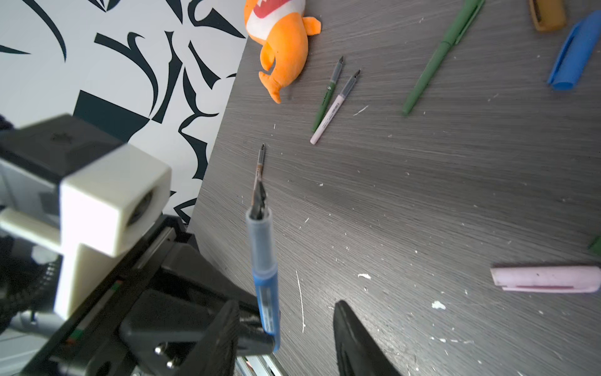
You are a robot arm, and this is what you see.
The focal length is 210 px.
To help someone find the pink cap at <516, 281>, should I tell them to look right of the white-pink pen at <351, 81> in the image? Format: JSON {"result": "yes"}
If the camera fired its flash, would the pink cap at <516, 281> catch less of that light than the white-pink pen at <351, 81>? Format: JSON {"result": "no"}
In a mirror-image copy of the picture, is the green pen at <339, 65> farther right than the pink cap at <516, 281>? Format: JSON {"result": "yes"}
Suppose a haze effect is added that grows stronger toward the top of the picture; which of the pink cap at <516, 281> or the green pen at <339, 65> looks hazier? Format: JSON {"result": "the green pen"}
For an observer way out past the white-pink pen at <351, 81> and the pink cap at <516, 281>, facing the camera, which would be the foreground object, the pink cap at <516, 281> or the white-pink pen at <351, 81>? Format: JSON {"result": "the white-pink pen"}
